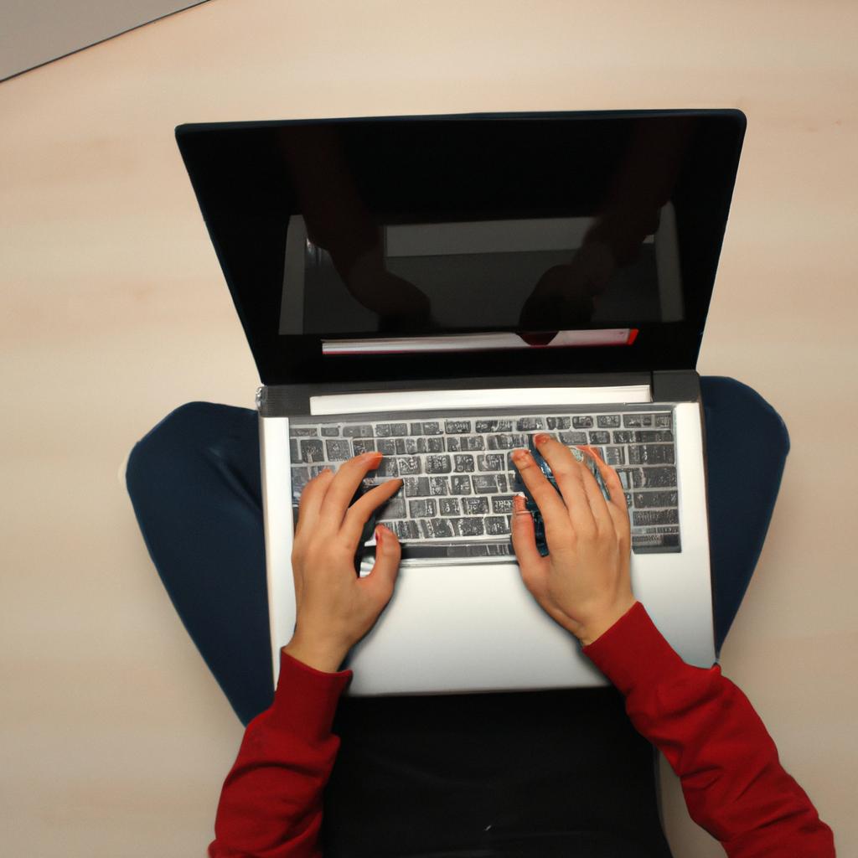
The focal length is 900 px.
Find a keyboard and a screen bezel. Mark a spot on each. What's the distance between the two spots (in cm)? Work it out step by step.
Keyboard: at (485, 467), depth: about 63.7 cm
Screen bezel: at (489, 362), depth: about 63.7 cm
Offset in the image plane: about 7.5 cm
Depth offset = 63.7 - 63.7 = 0.0 cm
Straight-line distance = sqrt(offset in the image plane^2 + depth offset^2) = sqrt(7.5^2 + 0.0^2) = 7.5 cm
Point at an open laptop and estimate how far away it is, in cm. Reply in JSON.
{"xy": [476, 354], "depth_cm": 63.1}
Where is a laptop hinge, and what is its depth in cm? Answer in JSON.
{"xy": [318, 393], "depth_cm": 64.0}
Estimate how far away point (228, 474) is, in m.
0.724
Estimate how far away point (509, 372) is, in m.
0.644
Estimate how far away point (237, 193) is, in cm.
52.7
